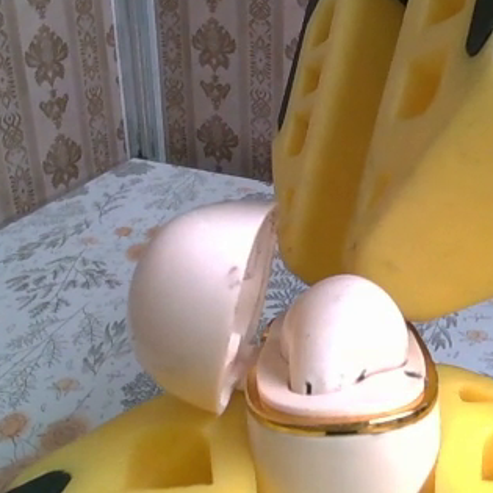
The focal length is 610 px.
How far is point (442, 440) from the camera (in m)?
0.066
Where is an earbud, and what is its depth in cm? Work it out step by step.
Location: (345, 334)
Edge pixels: (282, 354), (398, 309)
Apparent size = √((398 - 282)² + (354 - 309)²) = 124 px
True size ≈ 1.4 cm
Distance from the camera = focal length · true size / apparent size = 610 · 1.4 / 124 = 6.9 cm
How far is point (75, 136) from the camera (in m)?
0.803
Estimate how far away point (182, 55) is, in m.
0.857
